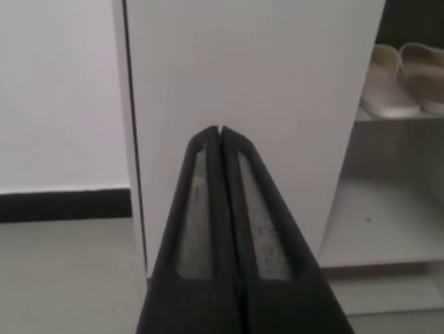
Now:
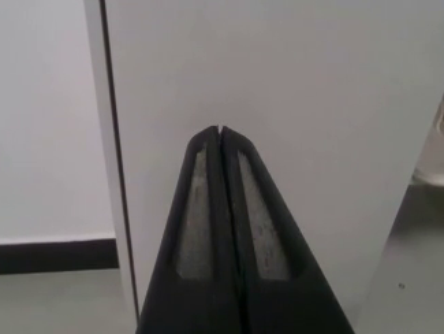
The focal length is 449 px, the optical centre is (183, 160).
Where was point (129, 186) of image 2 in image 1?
[141, 100]
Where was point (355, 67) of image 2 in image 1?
[310, 6]
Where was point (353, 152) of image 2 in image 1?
[312, 76]
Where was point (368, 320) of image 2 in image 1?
[337, 244]
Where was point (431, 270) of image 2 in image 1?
[394, 207]
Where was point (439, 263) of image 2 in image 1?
[401, 202]
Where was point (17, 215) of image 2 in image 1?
[37, 165]
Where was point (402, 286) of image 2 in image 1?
[368, 219]
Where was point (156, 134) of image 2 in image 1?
[162, 57]
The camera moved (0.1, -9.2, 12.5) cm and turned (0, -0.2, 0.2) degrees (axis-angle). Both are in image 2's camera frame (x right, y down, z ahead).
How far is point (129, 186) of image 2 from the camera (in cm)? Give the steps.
In image 1: (141, 100)
Lens distortion: small
With the camera's turn undone = (141, 100) rotated by (0, 0.2, -0.2) degrees = (142, 100)
Parallax in y = 100 - 186 = -86 px
Pixels from centre = 100 - 160 = -60 px
Depth = (focal length · move down - pixels from centre · move ahead) / parallax = (449 · (-9.2) - (-60) · 12.5) / (-86) = (-4130.8 - (-750)) / (-86) = -3380.8 / (-86) = 39.3 cm
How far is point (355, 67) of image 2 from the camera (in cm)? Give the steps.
In image 1: (310, 6)
Lens distortion: small
With the camera's turn undone = (310, 6) rotated by (0, 0.2, -0.2) degrees = (311, 5)
Parallax in y = 5 - 67 = -62 px
Pixels from centre = 5 - 160 = -155 px
Depth = (focal length · move down - pixels from centre · move ahead) / parallax = (449 · (-9.2) - (-155) · 12.5) / (-62) = (-4130.8 - (-1937.5)) / (-62) = -2193.3 / (-62) = 35.4 cm
